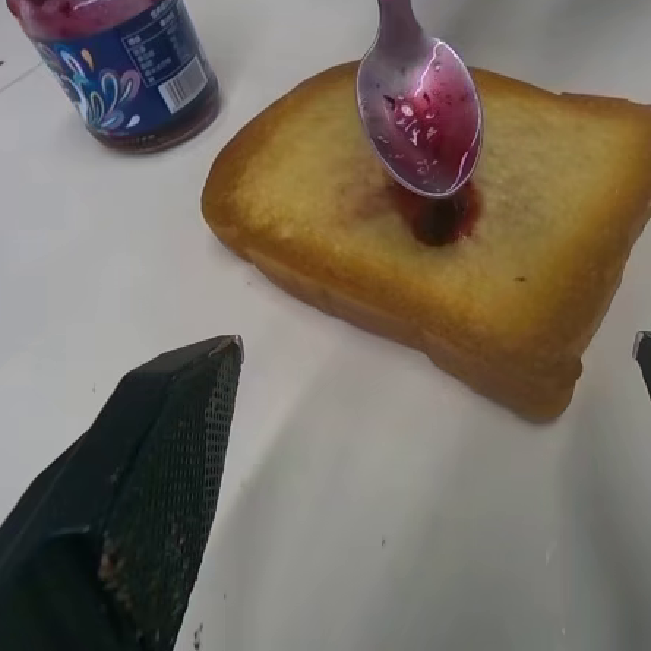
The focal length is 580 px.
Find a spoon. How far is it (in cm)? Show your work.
Location: (417, 94)
Endpoints: (359, 99), (450, 49)
Size in the image = √((450 − 359)² + (99 − 49)²) = 104 px
Physical size ≈ 2.4 cm
Distance from the camera = focal length × physical size / size in the image = 580 × 2.4 / 104 = 13.4 cm
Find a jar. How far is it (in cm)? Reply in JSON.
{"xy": [103, 13], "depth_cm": 18.9}
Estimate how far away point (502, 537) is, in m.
0.127
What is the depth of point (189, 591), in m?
0.077
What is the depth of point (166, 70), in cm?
21.2
